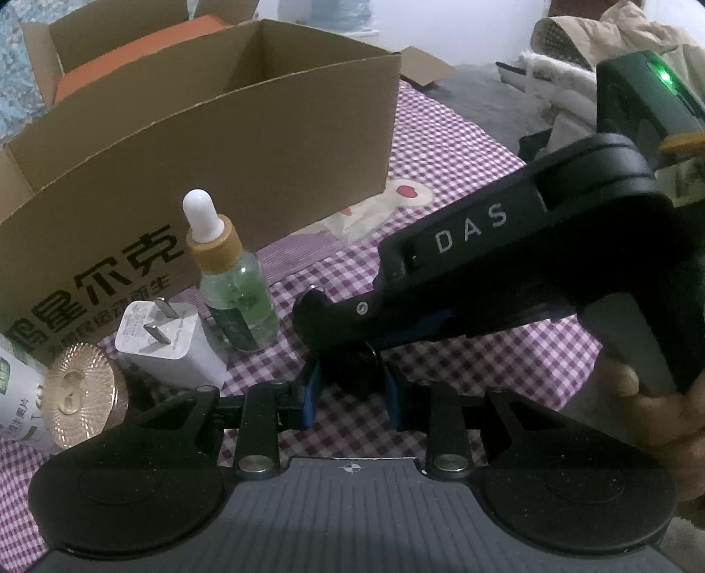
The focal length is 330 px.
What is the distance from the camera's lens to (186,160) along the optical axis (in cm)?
13.0

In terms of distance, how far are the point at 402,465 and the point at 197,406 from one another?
5.9 cm

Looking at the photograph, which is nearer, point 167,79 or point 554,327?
point 554,327

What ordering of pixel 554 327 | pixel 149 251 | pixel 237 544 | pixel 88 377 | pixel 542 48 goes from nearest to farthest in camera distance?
pixel 237 544
pixel 88 377
pixel 149 251
pixel 554 327
pixel 542 48

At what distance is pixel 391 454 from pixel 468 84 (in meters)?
2.021

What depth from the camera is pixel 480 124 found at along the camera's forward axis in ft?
4.238

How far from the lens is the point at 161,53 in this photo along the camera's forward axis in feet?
0.691

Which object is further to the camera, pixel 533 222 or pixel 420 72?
pixel 420 72

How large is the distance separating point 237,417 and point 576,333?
0.197m

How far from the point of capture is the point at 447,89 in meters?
1.492

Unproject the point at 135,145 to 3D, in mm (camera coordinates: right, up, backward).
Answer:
(-92, 61, -107)

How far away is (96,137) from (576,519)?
1.295 feet

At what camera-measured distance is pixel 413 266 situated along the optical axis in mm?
87

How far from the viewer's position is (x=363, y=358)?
13.4 cm

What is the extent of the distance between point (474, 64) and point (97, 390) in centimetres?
254.1

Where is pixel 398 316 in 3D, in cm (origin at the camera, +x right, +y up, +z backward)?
(1.4, -0.8, -10.7)

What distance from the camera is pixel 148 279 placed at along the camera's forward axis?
0.164 meters

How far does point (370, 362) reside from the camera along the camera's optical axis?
0.441 ft

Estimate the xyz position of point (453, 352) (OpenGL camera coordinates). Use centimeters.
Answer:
(5.3, -3.3, -17.2)

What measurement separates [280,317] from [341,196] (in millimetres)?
93

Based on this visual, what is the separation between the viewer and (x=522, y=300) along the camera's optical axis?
0.305 ft

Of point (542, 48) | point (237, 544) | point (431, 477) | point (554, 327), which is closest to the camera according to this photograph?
point (237, 544)

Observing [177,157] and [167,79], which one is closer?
[177,157]
